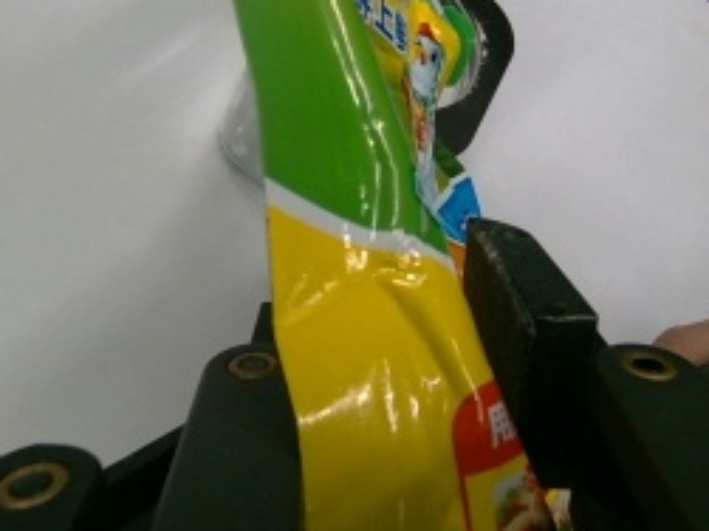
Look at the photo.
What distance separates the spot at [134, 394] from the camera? about 0.213 meters
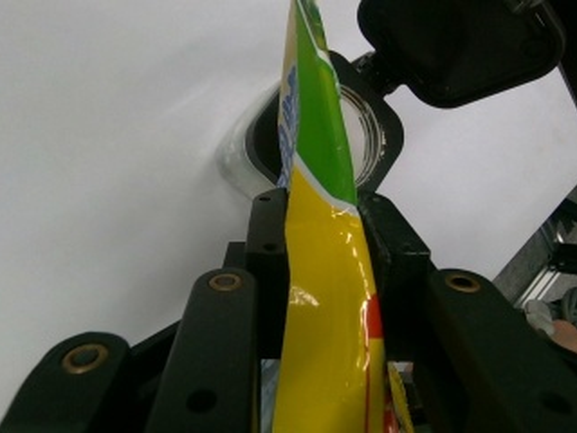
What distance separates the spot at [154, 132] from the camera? about 0.244 meters
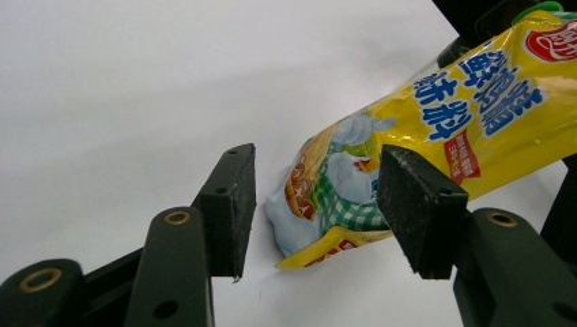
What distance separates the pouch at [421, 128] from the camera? about 0.151 meters
